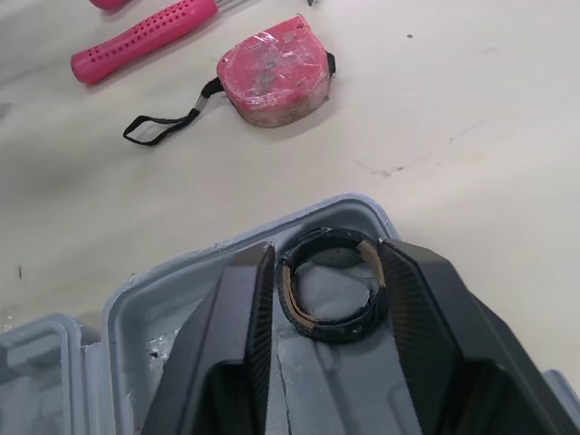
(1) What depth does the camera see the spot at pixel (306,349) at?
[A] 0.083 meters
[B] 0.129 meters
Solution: B
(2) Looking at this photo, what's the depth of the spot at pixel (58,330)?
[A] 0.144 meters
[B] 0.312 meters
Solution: A
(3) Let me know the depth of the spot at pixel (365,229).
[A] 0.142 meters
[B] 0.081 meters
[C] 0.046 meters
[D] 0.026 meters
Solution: A
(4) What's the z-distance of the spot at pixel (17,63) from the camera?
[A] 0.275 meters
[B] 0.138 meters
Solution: A
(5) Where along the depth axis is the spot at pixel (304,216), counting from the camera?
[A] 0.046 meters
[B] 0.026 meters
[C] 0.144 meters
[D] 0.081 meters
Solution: C
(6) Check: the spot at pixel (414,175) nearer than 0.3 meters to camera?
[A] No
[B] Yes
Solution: B
